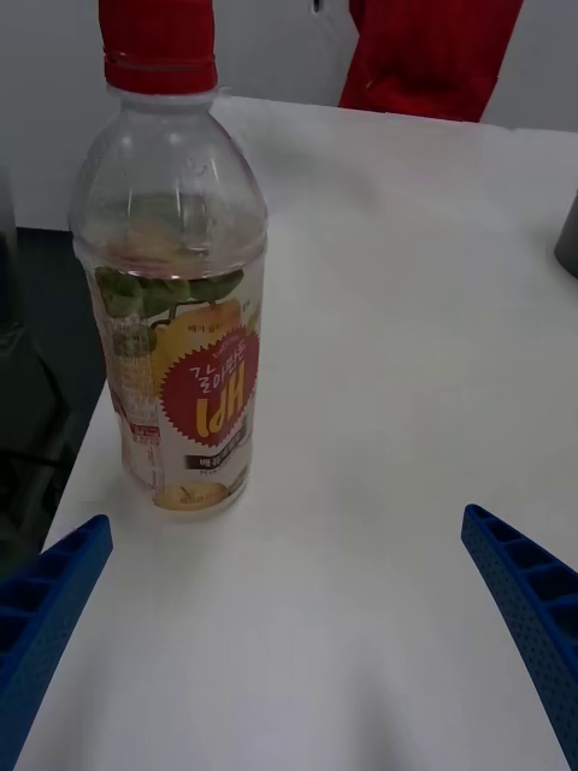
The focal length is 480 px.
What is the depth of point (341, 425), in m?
0.303
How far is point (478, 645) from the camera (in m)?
0.215
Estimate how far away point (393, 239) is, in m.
0.512
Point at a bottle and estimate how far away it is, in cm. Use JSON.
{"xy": [171, 239], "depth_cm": 14.4}
